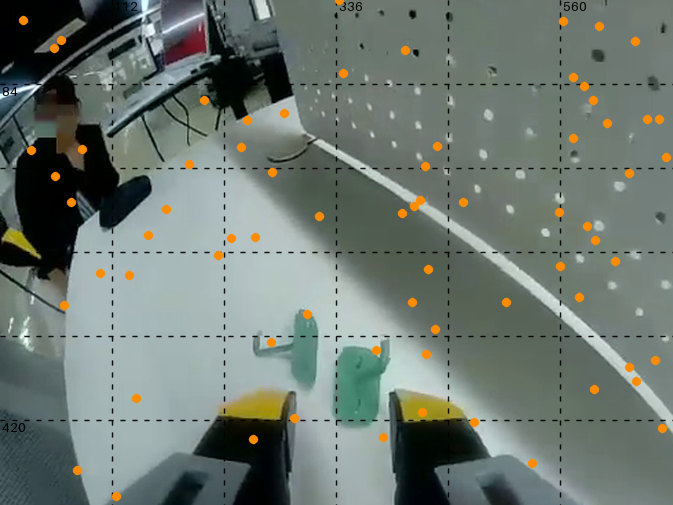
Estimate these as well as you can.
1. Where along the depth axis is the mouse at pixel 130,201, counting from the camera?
About 32.9 cm from the camera.
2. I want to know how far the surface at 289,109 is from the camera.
Depth: 43.2 cm.
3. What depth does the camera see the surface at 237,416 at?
Roughly 7.6 cm.
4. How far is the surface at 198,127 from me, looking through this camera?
I'd estimate 270.6 cm.
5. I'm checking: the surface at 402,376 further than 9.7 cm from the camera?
Yes
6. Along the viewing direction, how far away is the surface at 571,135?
The camera is 9.1 cm from the surface at 571,135.
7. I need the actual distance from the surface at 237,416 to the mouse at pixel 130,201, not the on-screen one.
Approximately 38.2 cm.
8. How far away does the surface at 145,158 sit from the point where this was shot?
248.9 cm, roughly.
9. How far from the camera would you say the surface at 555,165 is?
Its depth is about 10.8 cm.
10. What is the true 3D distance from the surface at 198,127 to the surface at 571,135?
That's roughly 333.5 cm.
